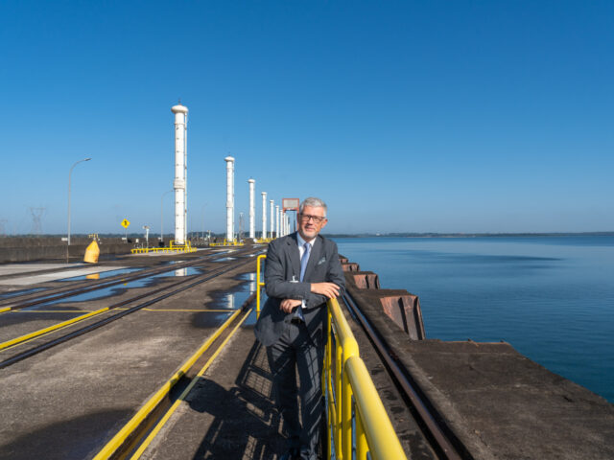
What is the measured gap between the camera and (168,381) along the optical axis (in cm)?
478

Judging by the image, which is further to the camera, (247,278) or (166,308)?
(247,278)

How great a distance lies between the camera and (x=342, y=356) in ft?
8.53

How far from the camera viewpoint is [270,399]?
15.0 ft

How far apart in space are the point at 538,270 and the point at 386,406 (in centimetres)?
5059

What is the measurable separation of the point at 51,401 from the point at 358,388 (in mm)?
4277

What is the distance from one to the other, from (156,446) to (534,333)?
18.5 meters

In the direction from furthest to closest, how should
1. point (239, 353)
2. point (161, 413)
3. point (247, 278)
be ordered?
1. point (247, 278)
2. point (239, 353)
3. point (161, 413)

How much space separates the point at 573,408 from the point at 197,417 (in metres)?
3.93

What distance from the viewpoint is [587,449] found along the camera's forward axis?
3368 mm

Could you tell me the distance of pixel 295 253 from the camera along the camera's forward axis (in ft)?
10.6

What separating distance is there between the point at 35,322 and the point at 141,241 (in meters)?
50.2

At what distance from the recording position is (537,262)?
6100 cm

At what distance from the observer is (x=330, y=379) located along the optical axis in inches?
136

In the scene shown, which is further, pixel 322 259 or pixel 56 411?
pixel 56 411

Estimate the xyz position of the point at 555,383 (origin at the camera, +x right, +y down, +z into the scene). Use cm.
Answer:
(306, 190, 483)

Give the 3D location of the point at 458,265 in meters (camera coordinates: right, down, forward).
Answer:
(20.95, 5.02, 54.47)

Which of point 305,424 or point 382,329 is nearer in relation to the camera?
point 305,424

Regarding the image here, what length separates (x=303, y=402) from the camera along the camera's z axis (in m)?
3.25

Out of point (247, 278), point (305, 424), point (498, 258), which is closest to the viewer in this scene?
point (305, 424)

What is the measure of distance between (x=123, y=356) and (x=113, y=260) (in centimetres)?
2310

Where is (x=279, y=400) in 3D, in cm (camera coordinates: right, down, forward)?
(-23, 145, 334)

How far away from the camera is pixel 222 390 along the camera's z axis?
4.67 meters
